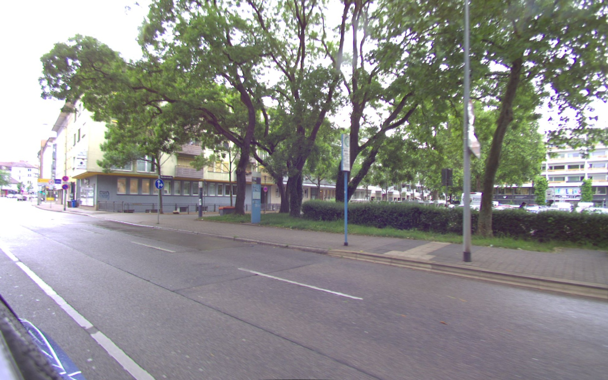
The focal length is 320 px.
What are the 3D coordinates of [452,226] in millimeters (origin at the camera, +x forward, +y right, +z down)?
(12678, 6140, 1450)

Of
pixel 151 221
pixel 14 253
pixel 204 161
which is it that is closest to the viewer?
pixel 14 253

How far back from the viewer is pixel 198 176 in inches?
1569

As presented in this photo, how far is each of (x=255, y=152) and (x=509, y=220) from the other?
18443mm

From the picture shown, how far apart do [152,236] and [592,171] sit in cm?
9951

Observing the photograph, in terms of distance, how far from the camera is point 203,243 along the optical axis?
428 inches

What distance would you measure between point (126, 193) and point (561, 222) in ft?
121

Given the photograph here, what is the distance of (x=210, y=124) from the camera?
67.2 ft

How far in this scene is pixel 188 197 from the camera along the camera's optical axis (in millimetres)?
40602

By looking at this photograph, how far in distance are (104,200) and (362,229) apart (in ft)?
99.6

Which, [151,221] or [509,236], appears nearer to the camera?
[509,236]

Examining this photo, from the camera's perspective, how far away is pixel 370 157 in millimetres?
22391

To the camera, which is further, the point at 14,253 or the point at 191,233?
the point at 191,233

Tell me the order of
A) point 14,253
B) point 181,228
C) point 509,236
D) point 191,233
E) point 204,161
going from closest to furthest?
1. point 14,253
2. point 509,236
3. point 191,233
4. point 181,228
5. point 204,161

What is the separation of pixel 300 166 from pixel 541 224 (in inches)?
496

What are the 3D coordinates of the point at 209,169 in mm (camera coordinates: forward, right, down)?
(42009, -11952, -2531)

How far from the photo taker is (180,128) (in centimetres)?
2487

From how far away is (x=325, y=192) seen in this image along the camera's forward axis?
213 feet

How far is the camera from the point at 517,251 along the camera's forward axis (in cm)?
859

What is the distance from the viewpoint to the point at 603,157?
74971mm

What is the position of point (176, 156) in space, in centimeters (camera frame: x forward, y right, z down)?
(3229, -1256, -319)

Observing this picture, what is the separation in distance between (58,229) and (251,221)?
30.0ft
